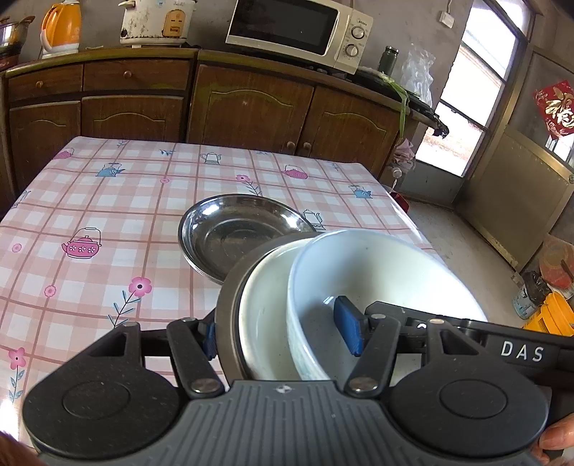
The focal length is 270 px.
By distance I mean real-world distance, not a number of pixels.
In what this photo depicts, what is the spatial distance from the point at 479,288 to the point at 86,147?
194.3 centimetres

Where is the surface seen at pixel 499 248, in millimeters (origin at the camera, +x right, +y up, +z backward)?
(1826, -37, -1750)

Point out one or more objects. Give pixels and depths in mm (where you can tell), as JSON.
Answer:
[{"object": "steel plates", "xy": [236, 229], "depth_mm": 431}, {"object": "tablecloth", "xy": [107, 214], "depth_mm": 377}, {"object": "white bowl", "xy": [377, 272], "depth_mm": 170}, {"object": "grey-rimmed bowl", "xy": [229, 305]}]

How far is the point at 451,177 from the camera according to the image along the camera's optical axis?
77.10 inches

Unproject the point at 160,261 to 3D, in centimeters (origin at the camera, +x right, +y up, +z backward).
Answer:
(-17.4, -2.4, -34.5)

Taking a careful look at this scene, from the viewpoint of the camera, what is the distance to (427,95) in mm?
1003

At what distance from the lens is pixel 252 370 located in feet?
0.309

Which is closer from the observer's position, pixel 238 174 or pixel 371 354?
pixel 371 354

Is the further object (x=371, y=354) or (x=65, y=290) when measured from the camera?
(x=65, y=290)

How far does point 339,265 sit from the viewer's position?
0.522ft

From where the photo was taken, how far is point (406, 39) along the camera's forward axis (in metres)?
1.024

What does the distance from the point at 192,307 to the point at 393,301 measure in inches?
9.31

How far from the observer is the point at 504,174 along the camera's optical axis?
1.617 m

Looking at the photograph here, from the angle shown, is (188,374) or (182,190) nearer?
(188,374)

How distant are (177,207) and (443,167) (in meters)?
2.199

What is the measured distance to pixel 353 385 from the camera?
0.197 ft

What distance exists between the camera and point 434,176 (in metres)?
1.918

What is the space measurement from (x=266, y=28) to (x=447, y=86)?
1.503m
